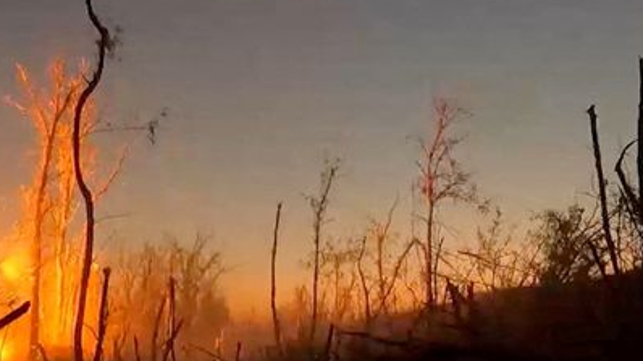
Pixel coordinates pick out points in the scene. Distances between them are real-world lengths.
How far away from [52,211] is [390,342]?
21273 mm

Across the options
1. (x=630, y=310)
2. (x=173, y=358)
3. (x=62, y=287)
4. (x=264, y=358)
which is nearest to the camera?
(x=630, y=310)

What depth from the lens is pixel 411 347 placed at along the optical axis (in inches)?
198

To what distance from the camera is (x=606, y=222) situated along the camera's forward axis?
6.67 m

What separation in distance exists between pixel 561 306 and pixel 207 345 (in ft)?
20.6

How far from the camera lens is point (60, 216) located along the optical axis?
81.6ft

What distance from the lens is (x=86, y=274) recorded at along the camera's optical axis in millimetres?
14904

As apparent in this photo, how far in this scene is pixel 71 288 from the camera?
25.6 meters

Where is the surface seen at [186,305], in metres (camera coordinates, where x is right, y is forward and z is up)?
(-3.50, 27.04, -3.23)

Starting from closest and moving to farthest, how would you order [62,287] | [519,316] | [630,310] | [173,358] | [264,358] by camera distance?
1. [630,310]
2. [519,316]
3. [264,358]
4. [173,358]
5. [62,287]

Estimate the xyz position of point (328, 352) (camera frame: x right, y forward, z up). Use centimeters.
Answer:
(5, 688, -113)

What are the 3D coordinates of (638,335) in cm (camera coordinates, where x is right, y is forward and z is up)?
(139, 453, -68)

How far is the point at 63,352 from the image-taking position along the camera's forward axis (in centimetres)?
2368

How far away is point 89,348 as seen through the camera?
20.9 meters

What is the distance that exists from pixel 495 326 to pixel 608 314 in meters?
0.81

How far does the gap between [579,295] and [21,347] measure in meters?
22.3

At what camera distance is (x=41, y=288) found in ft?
85.1

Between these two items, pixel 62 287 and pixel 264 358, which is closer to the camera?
pixel 264 358

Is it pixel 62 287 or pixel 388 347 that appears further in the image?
pixel 62 287

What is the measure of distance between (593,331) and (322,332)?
810cm

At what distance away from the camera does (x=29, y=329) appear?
1049 inches

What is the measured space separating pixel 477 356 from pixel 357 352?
1380mm
